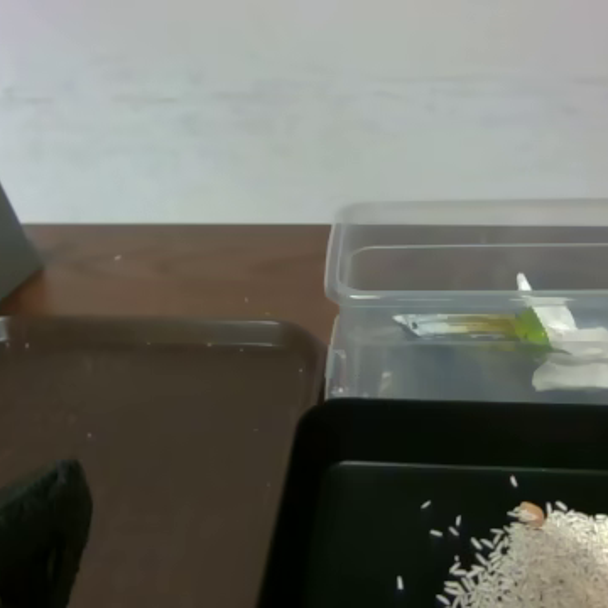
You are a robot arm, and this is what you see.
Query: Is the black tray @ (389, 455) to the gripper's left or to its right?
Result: right
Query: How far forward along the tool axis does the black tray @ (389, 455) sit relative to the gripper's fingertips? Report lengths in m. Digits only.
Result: 0.179
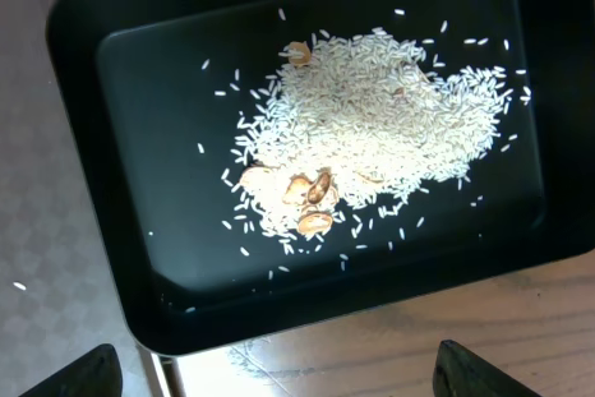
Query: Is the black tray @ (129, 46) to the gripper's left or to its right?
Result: left
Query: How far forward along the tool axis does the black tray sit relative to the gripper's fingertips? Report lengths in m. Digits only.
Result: 0.179
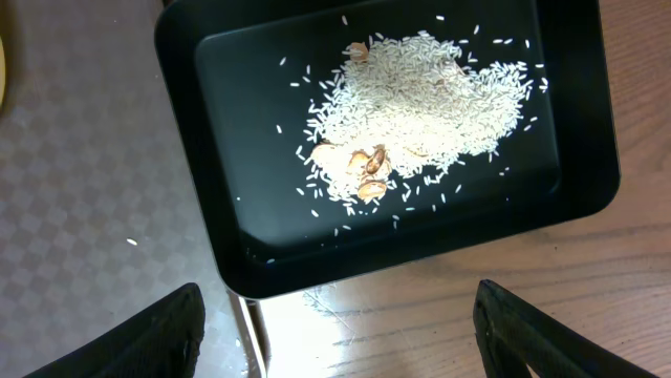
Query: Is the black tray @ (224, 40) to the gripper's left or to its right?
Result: left
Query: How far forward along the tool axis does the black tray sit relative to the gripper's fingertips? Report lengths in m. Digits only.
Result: 0.182
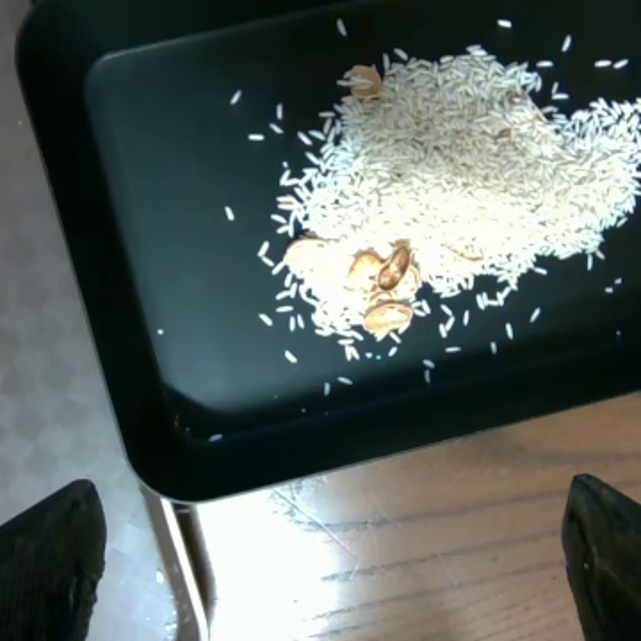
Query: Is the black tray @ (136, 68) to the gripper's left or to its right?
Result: left
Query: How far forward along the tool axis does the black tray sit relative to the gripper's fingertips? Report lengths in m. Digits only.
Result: 0.181
